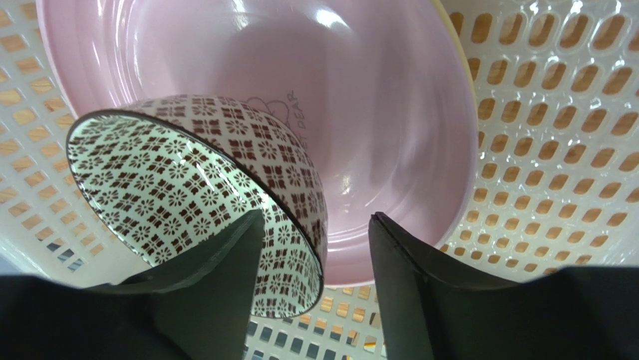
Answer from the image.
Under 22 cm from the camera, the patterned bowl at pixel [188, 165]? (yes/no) yes
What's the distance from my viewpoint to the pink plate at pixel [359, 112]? 15.2 cm
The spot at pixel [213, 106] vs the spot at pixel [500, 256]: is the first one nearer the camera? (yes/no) yes
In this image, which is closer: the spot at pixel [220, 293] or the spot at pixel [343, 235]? the spot at pixel [220, 293]
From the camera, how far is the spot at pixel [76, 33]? 15.1 cm
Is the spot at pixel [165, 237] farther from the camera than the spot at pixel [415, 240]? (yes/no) yes
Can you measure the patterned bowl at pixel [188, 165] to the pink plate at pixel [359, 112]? 9.3 cm
